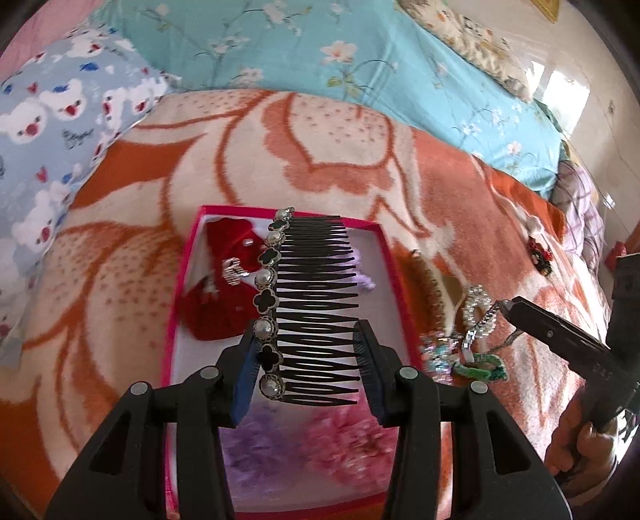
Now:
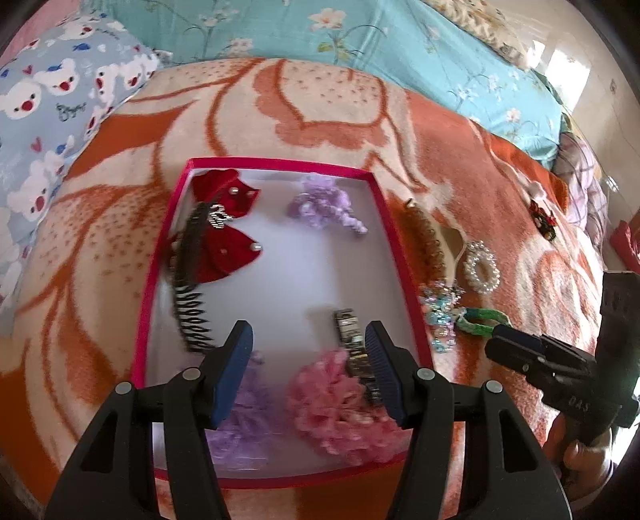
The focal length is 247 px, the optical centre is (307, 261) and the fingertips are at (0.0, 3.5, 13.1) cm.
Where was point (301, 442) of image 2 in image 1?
[314, 478]
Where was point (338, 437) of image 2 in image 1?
[347, 472]
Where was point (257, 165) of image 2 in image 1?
[269, 215]
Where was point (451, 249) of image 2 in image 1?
[451, 297]
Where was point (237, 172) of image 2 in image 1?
[250, 223]
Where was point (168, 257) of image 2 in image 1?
[185, 310]
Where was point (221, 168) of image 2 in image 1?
[234, 216]
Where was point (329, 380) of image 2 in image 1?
[338, 425]
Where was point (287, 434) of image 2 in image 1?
[301, 470]
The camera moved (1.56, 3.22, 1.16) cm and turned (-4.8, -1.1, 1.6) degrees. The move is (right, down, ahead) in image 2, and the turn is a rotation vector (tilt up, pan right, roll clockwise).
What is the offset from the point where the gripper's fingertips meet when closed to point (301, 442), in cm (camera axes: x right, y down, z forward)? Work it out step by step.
Match in image 1: (314, 478)
Lens distortion: too large to triangulate
Depth: about 12.7 cm
Right of the camera: about -0.4 cm
Down from the camera: about 11.6 cm
From the fingertips = (right, down, depth) - fingertips = (-0.4, 11.6, 12.7) - (0.0, 3.5, 13.1) = (-0.4, 8.1, -0.4) cm
Between the fingers? no
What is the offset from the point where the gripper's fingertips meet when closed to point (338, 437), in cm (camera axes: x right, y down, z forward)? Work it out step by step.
Match in image 1: (347, 472)
Lens distortion: too large to triangulate
Depth: about 11.6 cm
Right of the camera: about 1.8 cm
Down from the camera: about 10.2 cm
From the fingertips = (right, down, depth) - fingertips = (1.8, 10.2, 11.6) - (0.0, 3.5, 13.1) = (1.8, 6.7, -1.5) cm
Between the fingers? no
